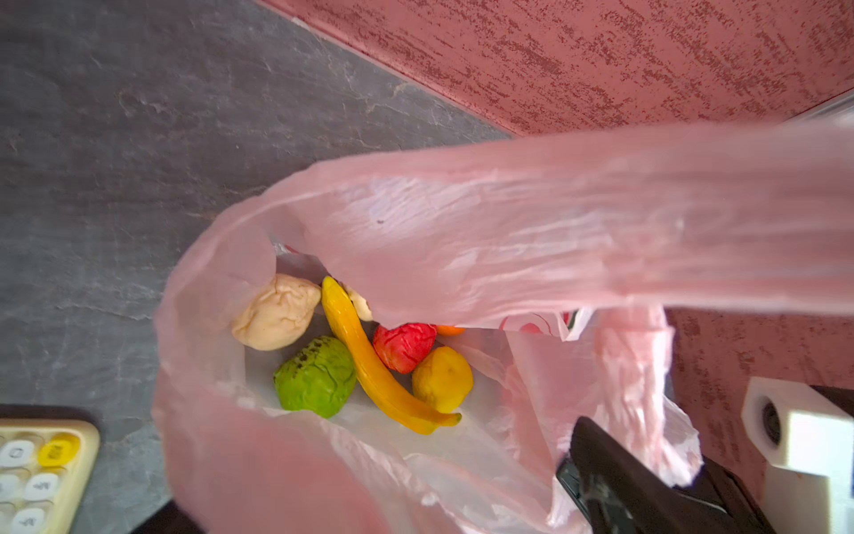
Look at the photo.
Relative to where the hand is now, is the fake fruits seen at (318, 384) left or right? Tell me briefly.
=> Easy: left.
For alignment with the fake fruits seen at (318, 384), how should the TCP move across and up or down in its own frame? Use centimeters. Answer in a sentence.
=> Move 9.5 cm to the left and 12.9 cm down.
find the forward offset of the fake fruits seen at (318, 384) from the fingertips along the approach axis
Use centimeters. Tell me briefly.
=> About 14.3 cm along the axis.
